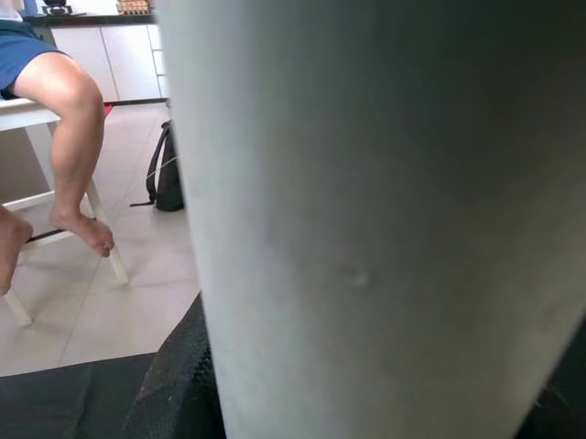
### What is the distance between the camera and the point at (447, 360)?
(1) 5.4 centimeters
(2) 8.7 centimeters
1

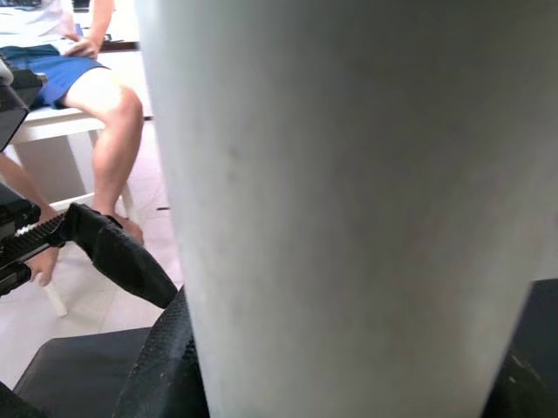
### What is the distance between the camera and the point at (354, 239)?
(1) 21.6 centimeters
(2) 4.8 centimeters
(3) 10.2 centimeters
2

